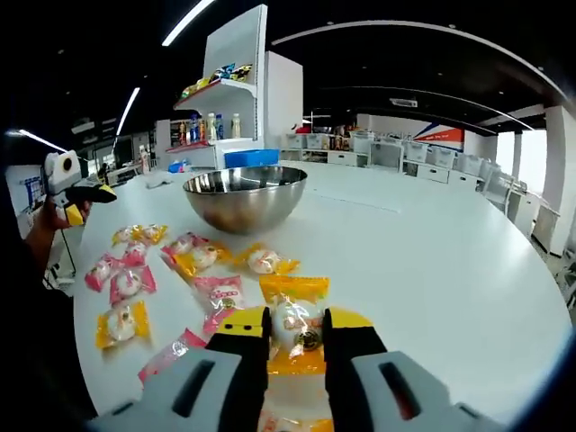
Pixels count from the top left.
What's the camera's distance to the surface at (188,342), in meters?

About 0.110 m.

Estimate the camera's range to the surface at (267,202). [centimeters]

It's 22.7 cm away.

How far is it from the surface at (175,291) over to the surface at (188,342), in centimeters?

Estimated: 8.1 cm.

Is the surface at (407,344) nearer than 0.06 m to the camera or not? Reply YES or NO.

NO

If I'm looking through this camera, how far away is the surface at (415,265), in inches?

Looks like 8.3 in.

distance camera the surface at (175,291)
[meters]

About 0.172 m.

